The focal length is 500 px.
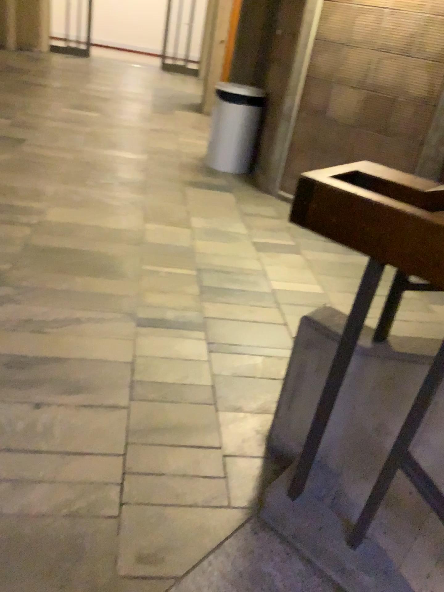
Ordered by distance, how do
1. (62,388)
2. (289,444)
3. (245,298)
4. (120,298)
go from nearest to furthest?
(289,444) → (62,388) → (120,298) → (245,298)

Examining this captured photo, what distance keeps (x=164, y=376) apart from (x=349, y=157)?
99.3 inches

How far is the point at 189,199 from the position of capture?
12.4 feet

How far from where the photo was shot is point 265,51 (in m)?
4.72

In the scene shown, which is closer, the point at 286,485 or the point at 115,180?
the point at 286,485

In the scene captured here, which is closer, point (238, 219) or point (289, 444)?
point (289, 444)

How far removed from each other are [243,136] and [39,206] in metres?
2.09

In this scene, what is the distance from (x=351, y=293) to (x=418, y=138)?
130 centimetres

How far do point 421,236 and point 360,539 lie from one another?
0.79 meters

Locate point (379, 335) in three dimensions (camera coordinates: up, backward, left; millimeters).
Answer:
(-125, -1350, -431)

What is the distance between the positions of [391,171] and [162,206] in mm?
2510

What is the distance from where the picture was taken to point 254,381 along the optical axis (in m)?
1.93

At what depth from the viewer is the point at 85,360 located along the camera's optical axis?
6.11 ft

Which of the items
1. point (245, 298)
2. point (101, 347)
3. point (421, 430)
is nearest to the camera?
point (421, 430)

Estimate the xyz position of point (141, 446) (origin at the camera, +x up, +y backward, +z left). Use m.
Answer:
(-0.49, -1.54, 0.25)

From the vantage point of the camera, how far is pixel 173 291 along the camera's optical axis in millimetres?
2455

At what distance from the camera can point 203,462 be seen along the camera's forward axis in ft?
5.03

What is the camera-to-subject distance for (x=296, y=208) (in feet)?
3.65

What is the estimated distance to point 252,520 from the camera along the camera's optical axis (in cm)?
138

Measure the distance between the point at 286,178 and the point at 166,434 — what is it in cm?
289

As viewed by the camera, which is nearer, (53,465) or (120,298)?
(53,465)

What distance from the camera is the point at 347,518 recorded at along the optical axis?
1.36 m

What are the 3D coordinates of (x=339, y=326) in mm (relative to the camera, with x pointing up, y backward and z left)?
(-103, -1396, -335)
